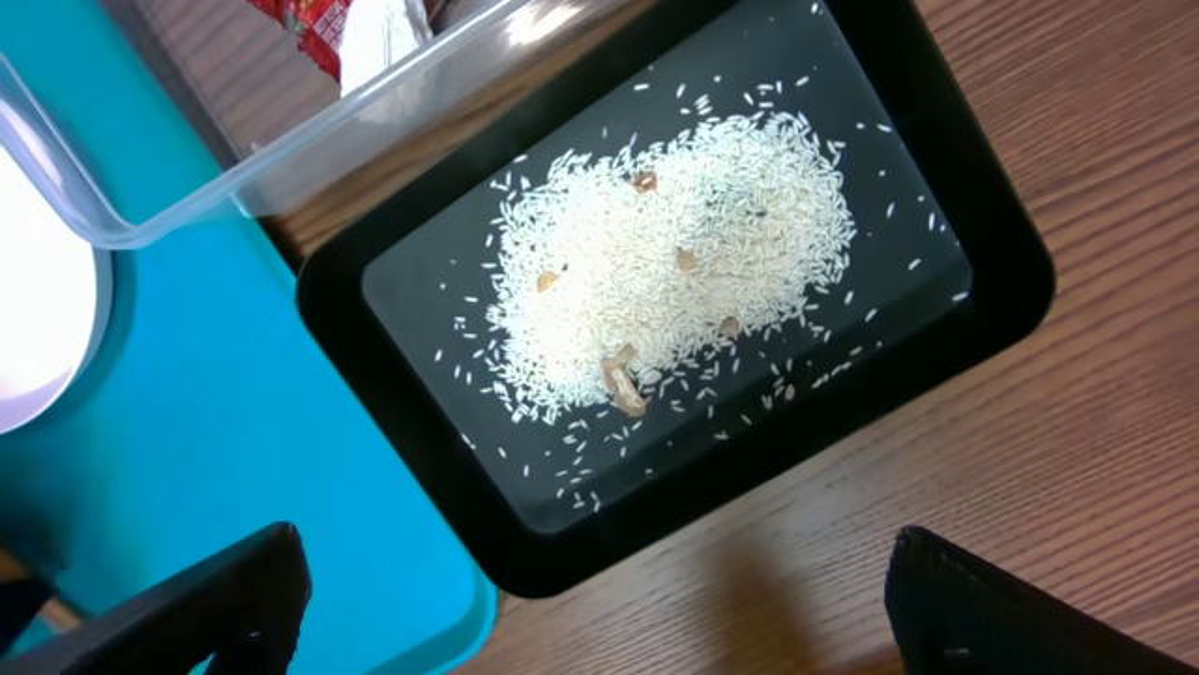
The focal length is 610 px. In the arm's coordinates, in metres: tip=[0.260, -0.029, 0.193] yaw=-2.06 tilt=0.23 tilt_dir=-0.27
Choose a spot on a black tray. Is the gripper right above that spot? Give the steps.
Black tray: at (939, 310)
Going straight down, the gripper lands at: (618, 324)
Offset right in the image: about 0.150 m
Offset up in the image: about 0.008 m
Image right, in the arm's axes = (cos(yaw), sin(yaw)) = (cos(-2.06), sin(-2.06)) = (-0.470, -0.883)
Image up, in the arm's axes = (-sin(yaw), cos(yaw)) = (0.883, -0.470)
Move = offset right * image right + offset up * image up = 0.150 * (-0.470, -0.883) + 0.008 * (0.883, -0.470) = (-0.063, -0.136) m
New position = tip + move = (0.260, -0.029) + (-0.063, -0.136) = (0.197, -0.165) m
Distance to move = sqrt((-0.063)^2 + (-0.136)^2) = 0.150 m
Lined up (within 0.02 m)? 0.150 >= 0.02, so no
